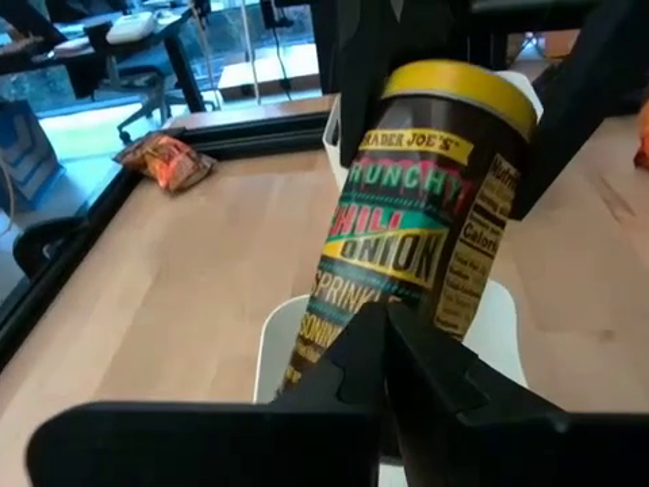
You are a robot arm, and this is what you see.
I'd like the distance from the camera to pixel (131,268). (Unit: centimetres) Approx. 44.4 centimetres.
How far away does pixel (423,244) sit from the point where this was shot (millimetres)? Approx. 114 millimetres.
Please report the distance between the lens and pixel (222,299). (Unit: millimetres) Approx. 388 millimetres.
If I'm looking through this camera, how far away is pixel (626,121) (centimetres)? Approx. 49.2 centimetres.
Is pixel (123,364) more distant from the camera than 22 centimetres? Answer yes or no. Yes.
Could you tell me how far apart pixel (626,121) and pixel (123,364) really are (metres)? Approx. 0.577 metres.
